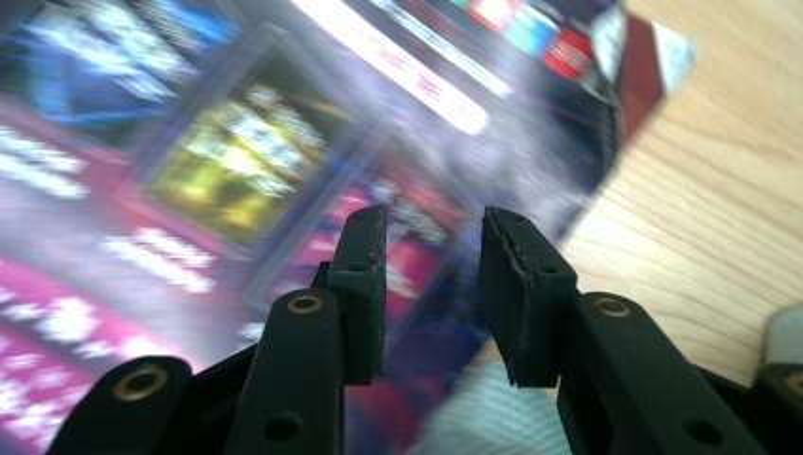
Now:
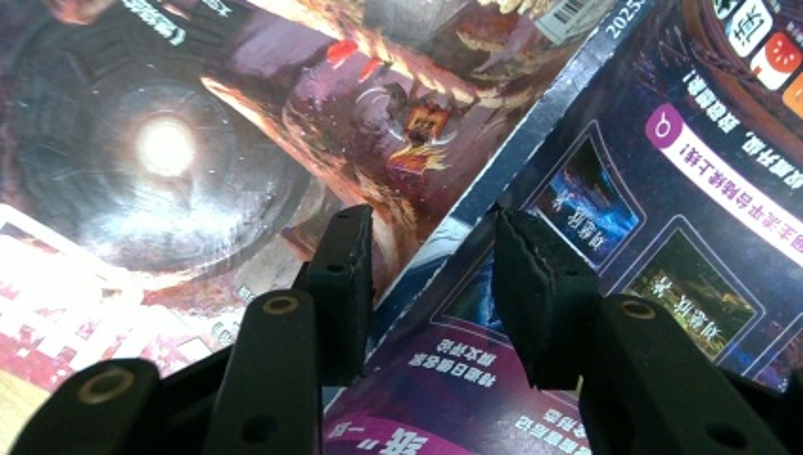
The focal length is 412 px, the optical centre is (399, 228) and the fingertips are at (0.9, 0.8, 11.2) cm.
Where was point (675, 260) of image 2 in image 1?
[274, 70]
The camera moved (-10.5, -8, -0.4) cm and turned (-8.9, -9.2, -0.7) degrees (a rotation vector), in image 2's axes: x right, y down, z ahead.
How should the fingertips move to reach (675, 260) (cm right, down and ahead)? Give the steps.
Match in image 1: (274, 70)
Lens distortion: small
With the camera's turn undone = (274, 70) rotated by (8.9, 9.2, 0.7) degrees = (339, -3)
Disparity in x = 339 − 675 = -336 px
Pixels from centre = 339 − 399 = -60 px
Depth = (focal length × move right − pixels from centre × move ahead) / disparity = (412 × (-10.5) − (-60) × (-0.4)) / (-336) = (-4326 − 24) / (-336) = -4350 / (-336) = 12.9 cm
Right of the camera = (x − centre x) × depth / focal length = (675 − 399) × 12.9 / 412 = 8.6 cm
Down from the camera = (y − centre y) × depth / focal length = (260 − 228) × 12.9 / 412 = 1.0 cm
Offset = (right, down, depth) − fingertips = (8.6, 1.0, 12.9) − (0.9, 0.8, 11.2) = (7.7, 0.2, 1.7) cm
Between the fingers? no
